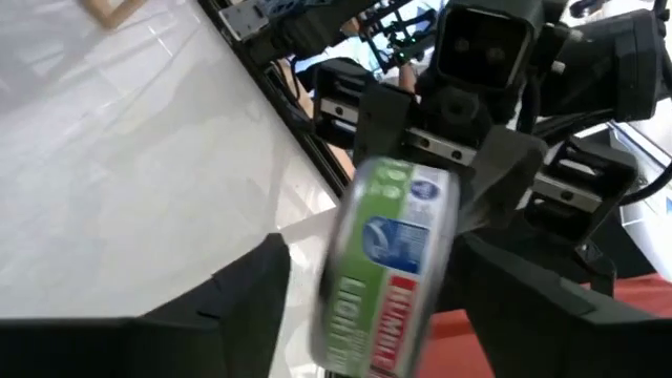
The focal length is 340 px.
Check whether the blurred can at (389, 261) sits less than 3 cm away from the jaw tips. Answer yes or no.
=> Yes
